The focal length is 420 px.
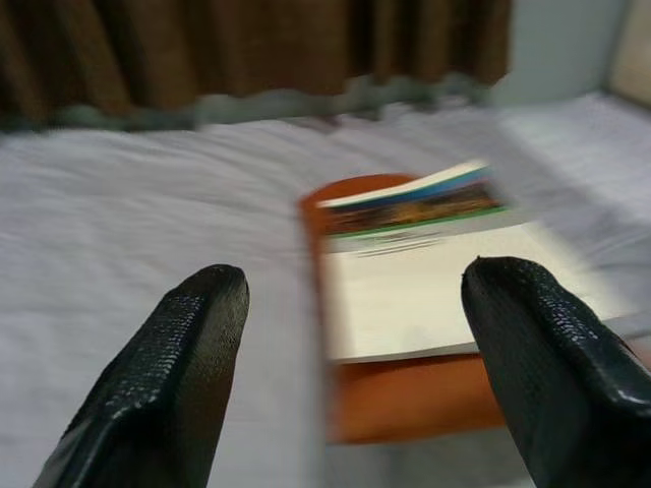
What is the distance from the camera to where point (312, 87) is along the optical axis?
954mm

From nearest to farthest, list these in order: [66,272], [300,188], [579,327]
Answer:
[579,327] → [66,272] → [300,188]

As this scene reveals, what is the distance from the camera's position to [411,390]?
0.939 ft

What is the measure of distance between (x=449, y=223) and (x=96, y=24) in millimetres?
876

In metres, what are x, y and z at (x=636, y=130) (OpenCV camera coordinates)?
(0.731, -0.270, 0.972)

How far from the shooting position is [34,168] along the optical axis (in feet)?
2.947

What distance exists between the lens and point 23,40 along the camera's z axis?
89.2cm

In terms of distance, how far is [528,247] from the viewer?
0.368 metres

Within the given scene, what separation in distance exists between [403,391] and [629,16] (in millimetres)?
1246

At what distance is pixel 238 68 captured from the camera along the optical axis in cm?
97.8

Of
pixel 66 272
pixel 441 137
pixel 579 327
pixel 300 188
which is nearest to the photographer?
pixel 579 327

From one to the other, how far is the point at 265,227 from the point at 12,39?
0.714 metres

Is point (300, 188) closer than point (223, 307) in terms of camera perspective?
No

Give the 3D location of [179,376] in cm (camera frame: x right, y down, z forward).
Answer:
(-2.3, 2.0, 6.2)

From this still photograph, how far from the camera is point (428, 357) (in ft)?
0.963

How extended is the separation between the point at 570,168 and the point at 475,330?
2.988ft

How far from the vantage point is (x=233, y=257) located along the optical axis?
2.042 ft

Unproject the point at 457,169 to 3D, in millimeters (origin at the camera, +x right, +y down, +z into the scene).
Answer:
(163, -95, 524)

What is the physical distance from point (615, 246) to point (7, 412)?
736 millimetres

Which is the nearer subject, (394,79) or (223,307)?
(223,307)

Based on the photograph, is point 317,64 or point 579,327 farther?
point 317,64

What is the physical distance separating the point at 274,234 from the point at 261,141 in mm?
390

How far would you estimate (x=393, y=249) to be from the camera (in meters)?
0.406
